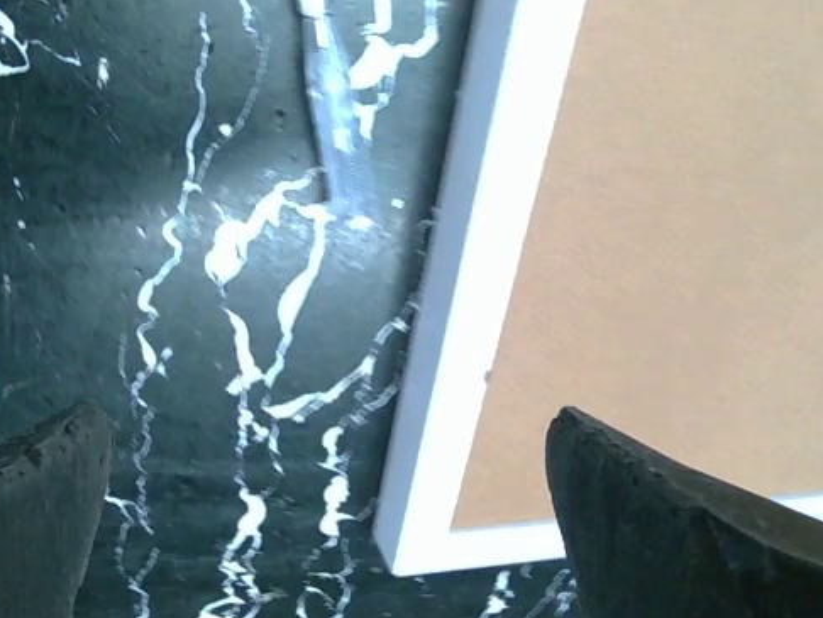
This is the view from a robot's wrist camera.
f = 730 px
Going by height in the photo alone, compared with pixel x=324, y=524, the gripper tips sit higher.
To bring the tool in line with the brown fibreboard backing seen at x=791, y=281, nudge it right.
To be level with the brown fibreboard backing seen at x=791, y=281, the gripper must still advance 11.4 cm.
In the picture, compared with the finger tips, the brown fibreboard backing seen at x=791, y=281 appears higher.
